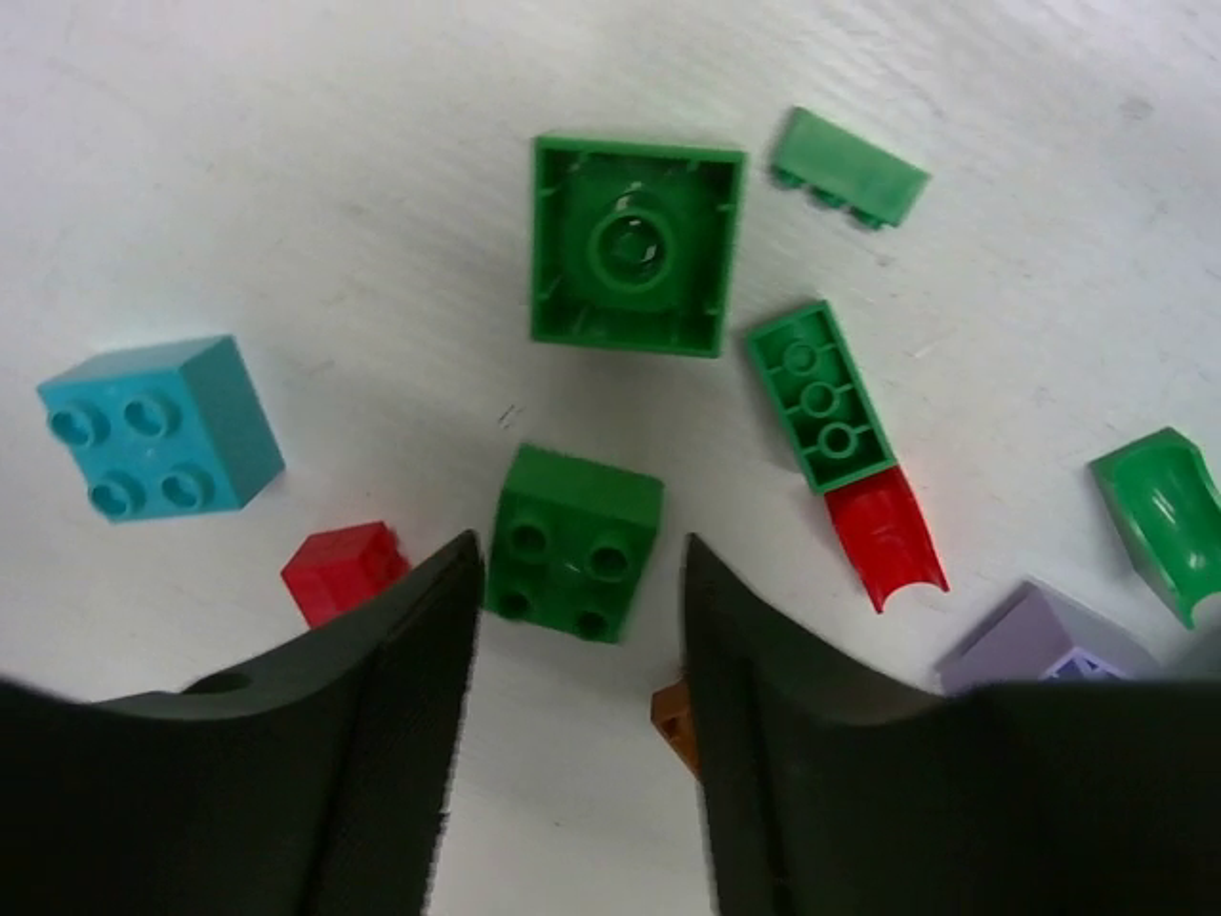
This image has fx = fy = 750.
False or true: from the camera, it is false that the blue brick at (163, 428) is right of the green brick at (634, 218)?
Answer:
true
A sideways reach starts at the lilac brick at (1040, 638) and ends at the blue brick at (163, 428). Which image direction is that, right or left?
Answer:
left
In this photo, which edge of the green brick at (634, 218) faces toward the lilac brick at (1040, 638): left or right?
Answer:
right
